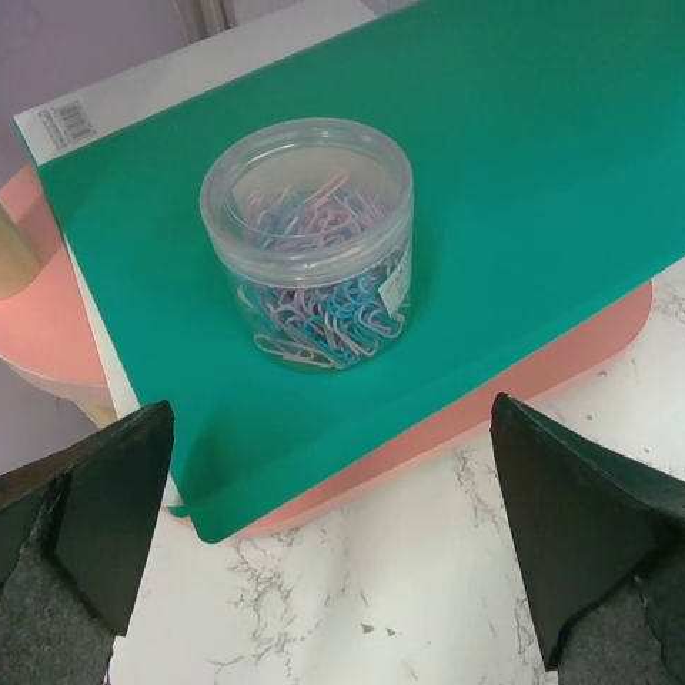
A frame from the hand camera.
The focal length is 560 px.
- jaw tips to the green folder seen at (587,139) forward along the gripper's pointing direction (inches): 5
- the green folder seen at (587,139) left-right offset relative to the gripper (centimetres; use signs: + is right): 10
